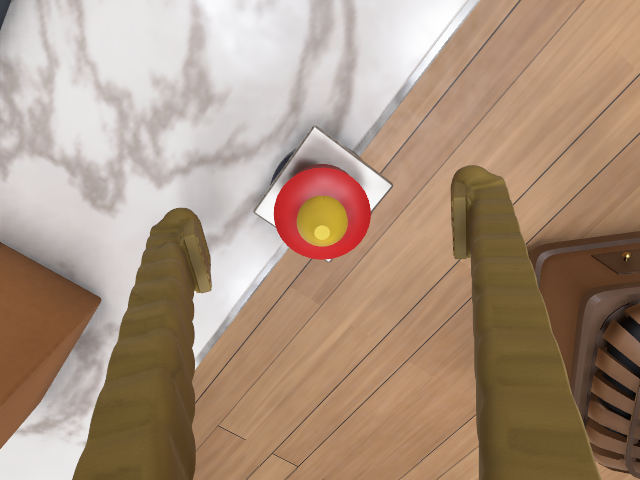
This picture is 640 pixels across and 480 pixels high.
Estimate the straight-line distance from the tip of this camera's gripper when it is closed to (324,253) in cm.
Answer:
2.0

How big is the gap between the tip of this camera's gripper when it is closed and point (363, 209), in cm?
2.3

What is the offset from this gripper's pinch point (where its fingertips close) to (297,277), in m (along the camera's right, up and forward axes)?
(-0.078, -0.136, 1.093)

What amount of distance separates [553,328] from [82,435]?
47.93 inches

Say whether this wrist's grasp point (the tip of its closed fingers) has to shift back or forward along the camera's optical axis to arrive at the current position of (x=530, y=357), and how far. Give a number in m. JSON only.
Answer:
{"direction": "back", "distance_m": 0.146}

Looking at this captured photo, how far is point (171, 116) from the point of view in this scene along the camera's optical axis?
0.253 m

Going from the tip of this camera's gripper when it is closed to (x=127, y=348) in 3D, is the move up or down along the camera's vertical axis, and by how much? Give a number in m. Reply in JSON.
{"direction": "down", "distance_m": 0.043}

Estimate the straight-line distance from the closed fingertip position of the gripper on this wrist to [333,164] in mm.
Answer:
39

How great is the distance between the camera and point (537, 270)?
1.211 m

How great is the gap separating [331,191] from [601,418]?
3.880 feet

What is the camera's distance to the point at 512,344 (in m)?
0.092

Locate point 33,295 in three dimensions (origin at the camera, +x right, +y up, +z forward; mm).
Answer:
(-193, -37, 268)

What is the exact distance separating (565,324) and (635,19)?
0.816 metres

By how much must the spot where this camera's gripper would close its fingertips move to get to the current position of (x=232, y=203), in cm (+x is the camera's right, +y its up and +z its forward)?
(-6.4, 1.3, 4.1)

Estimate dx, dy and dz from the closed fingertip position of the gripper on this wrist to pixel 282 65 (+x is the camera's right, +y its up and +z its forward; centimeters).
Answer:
(-2.6, 9.3, 0.7)

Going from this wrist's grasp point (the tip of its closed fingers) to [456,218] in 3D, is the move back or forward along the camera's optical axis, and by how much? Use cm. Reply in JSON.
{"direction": "back", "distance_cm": 4.4}

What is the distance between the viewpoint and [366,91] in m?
0.246

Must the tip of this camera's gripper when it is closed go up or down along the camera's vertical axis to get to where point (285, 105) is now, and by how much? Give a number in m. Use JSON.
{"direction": "up", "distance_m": 0.072}

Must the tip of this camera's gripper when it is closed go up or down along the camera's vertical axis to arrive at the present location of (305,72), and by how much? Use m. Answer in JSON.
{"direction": "up", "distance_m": 0.090}

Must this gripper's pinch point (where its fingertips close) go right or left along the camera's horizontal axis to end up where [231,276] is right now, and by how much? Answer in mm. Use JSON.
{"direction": "left", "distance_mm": 69}
